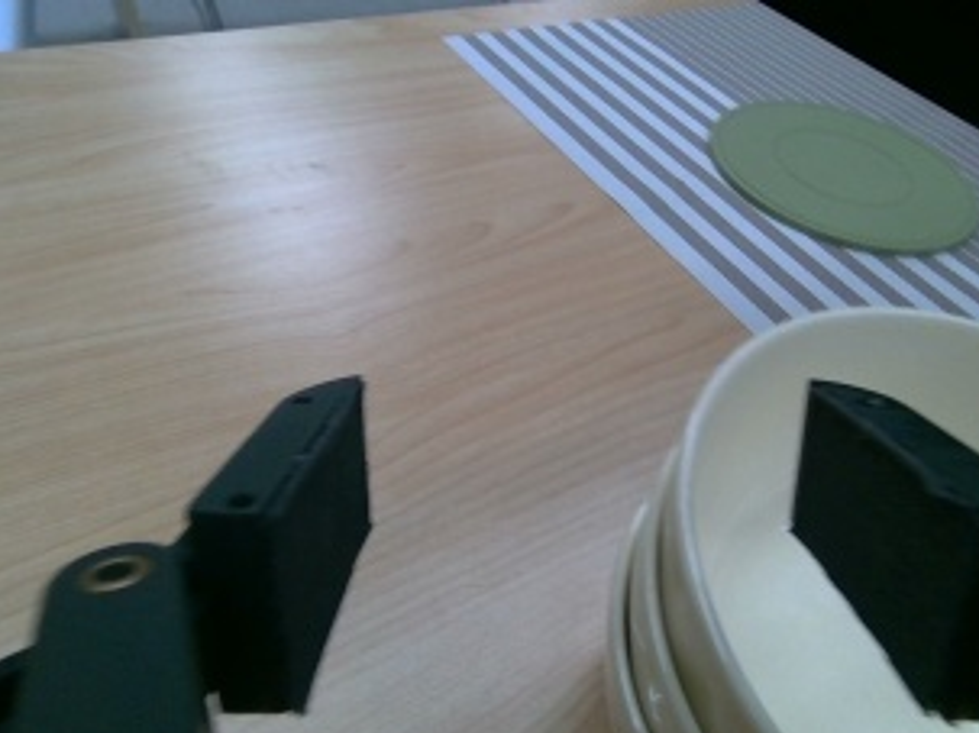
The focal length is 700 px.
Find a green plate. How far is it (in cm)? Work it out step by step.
Position in the image: (825, 166)
Opposite edges: (712, 133), (976, 220)
Size in the image = sqrt((976 - 712)^2 + (220 - 133)^2) = 278 px
Actual size ≈ 15.7 cm
Distance = focal length * actual size / size in the image = 700 * 15.7 / 278 = 39.5 cm
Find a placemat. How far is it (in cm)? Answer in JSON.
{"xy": [621, 85], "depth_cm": 46.3}
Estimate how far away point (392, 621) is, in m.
0.208
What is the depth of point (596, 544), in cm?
23.4
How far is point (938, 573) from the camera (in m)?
0.072
